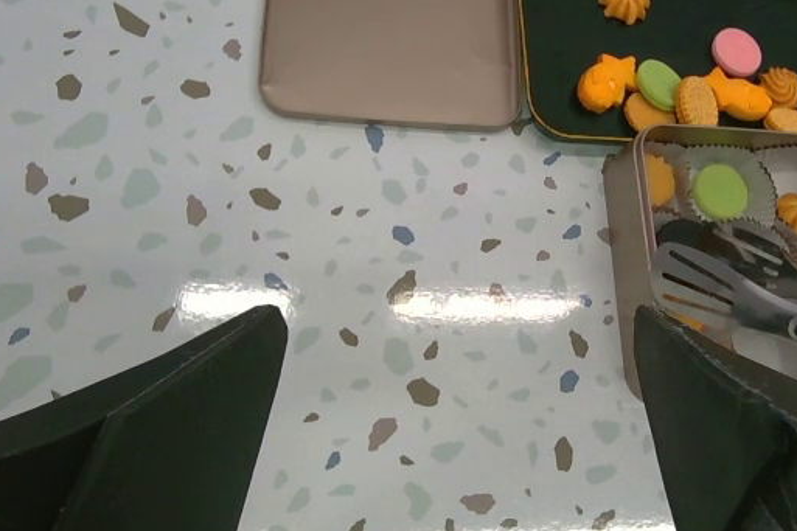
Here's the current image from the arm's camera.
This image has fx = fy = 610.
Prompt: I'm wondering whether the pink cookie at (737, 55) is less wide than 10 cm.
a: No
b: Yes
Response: b

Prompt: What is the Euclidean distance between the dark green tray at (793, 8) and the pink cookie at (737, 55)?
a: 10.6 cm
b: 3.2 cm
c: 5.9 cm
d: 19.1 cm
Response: a

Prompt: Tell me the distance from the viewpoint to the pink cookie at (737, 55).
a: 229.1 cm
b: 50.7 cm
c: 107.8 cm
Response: b

